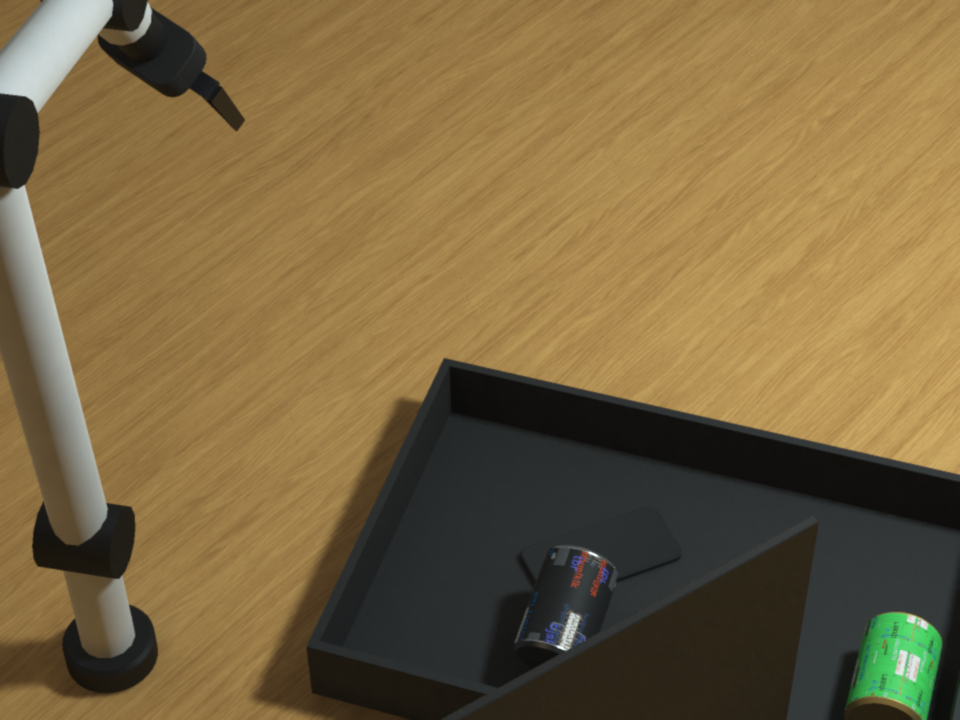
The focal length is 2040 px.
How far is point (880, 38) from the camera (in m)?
2.70
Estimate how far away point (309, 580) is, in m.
2.07
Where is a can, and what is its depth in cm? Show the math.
Position in the image: (894, 669)
Endpoints: (857, 662), (934, 678)
Apparent size = sqrt((934 - 857)**2 + (678 - 662)**2) = 79 px
True size ~ 7.2 cm
Distance = focal length * true size / apparent size = 2040 * 7.2 / 79 = 185.9 cm
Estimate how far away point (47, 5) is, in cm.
166.5
